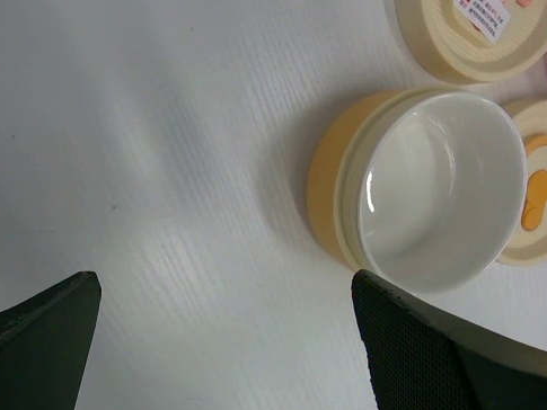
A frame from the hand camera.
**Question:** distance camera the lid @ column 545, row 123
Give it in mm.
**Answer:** Along the camera's viewing axis, the lid @ column 545, row 123 is 287 mm out.

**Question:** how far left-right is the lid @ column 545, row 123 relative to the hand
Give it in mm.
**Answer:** Relative to the jaws, the side-to-side position of the lid @ column 545, row 123 is 212 mm right.

